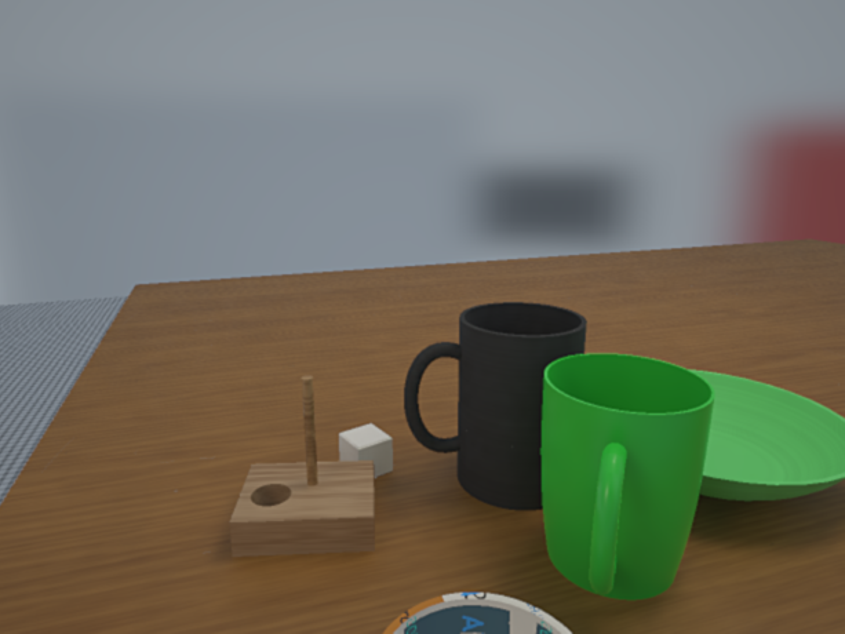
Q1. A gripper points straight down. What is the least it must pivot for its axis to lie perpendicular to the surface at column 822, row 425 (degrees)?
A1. 53

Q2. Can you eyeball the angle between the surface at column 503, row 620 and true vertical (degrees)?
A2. 5

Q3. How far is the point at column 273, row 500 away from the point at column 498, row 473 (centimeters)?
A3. 14

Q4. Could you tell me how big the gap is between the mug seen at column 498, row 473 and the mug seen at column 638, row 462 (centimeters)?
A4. 1

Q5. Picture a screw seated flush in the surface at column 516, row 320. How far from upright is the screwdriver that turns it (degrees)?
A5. 90

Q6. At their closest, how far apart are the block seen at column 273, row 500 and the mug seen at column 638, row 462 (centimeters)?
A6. 9

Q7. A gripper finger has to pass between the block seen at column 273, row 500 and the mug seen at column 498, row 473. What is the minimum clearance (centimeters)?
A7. 3

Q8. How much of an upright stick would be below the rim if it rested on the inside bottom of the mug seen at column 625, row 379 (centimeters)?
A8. 10

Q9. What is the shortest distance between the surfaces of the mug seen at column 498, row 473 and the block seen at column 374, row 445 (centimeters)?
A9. 2

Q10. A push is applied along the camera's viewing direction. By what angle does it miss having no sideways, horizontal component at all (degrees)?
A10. 74

